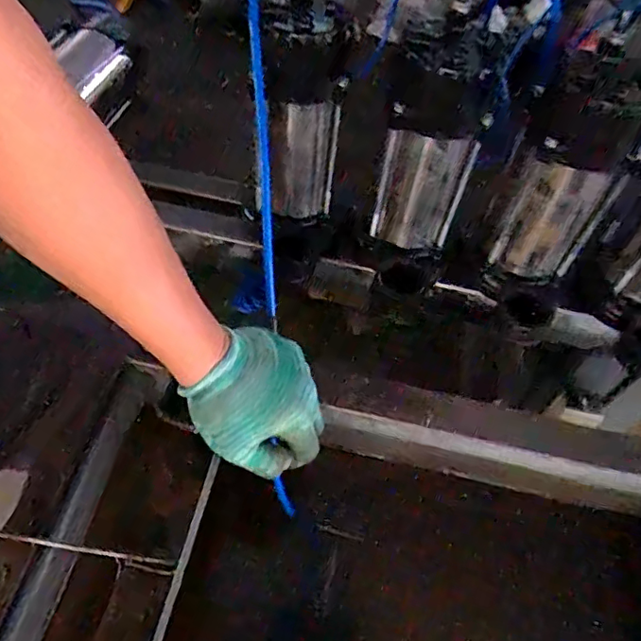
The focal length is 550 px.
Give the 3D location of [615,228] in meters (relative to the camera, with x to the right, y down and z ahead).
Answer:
(0.278, -0.087, 0.524)

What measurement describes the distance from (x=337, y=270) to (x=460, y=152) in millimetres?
202

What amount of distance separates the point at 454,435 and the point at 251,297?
11.64 inches

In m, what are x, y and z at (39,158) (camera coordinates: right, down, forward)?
(-0.143, -0.082, 0.283)

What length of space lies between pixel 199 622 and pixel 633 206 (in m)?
0.593

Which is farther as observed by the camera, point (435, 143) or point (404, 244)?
point (404, 244)

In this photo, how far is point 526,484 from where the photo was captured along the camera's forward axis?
0.563 metres

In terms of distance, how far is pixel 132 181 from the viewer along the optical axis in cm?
33.5

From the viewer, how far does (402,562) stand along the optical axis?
1.919 feet

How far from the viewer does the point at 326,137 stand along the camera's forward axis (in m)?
0.531

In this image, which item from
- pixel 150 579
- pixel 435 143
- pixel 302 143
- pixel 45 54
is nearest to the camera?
pixel 45 54

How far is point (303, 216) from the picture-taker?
610mm

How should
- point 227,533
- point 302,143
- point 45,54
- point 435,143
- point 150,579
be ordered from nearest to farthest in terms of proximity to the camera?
point 45,54 < point 150,579 < point 435,143 < point 302,143 < point 227,533

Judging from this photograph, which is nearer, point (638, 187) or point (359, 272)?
point (638, 187)

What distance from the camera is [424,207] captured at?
0.550 m

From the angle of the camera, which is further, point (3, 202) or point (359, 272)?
point (359, 272)

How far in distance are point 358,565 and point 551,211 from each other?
1.356 ft

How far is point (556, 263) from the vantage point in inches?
22.19

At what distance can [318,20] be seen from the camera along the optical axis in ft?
1.500

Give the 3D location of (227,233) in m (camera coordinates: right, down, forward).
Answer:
(-0.107, -0.099, 0.635)

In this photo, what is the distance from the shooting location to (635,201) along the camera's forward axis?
0.499 metres

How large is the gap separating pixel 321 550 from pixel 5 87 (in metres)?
0.515

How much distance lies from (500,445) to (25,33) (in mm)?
468
